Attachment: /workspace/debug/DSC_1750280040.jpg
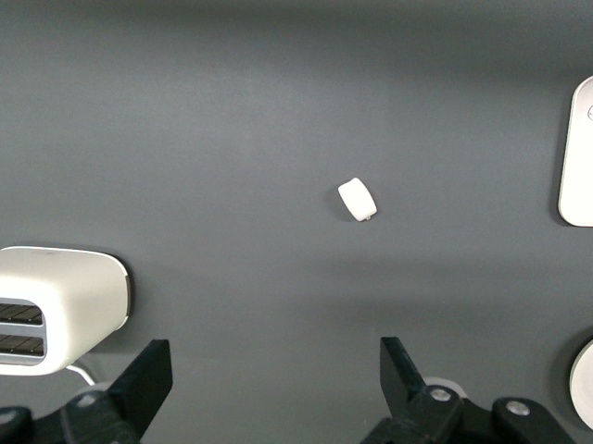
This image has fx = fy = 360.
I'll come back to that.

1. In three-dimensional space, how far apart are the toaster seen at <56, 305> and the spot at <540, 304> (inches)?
27.2in.
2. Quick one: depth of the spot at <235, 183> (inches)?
22.1in.
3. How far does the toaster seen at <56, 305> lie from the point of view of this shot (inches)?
16.7in.
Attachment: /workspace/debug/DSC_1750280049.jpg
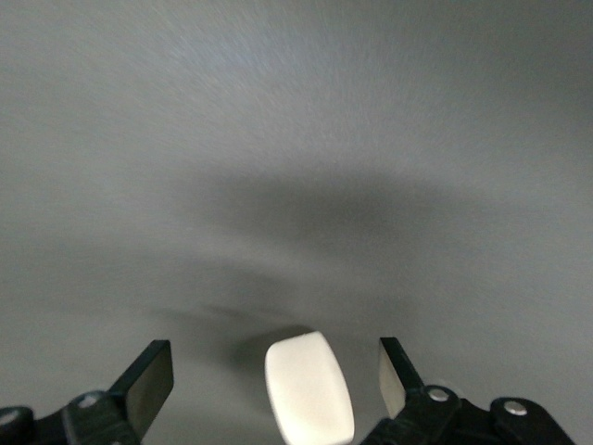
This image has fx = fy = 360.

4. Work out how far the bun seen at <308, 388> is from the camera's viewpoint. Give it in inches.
7.3in.
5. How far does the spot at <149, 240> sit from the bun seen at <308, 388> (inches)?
4.4in.
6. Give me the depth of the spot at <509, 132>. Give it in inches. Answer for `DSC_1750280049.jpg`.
7.0in.
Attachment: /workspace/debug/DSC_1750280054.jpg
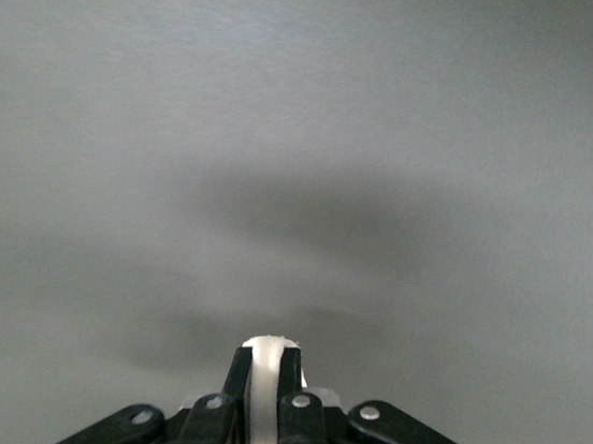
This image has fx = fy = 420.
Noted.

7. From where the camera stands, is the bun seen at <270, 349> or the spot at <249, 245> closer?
The bun seen at <270, 349>.
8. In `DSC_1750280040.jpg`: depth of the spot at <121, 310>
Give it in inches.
22.4in.
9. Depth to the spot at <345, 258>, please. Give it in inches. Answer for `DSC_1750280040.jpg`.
22.5in.
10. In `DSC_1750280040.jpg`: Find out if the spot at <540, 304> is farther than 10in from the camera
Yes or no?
Yes.
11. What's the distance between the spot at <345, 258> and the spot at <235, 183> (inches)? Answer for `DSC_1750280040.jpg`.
8.3in.
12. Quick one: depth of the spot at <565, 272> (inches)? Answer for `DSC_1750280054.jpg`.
9.0in.
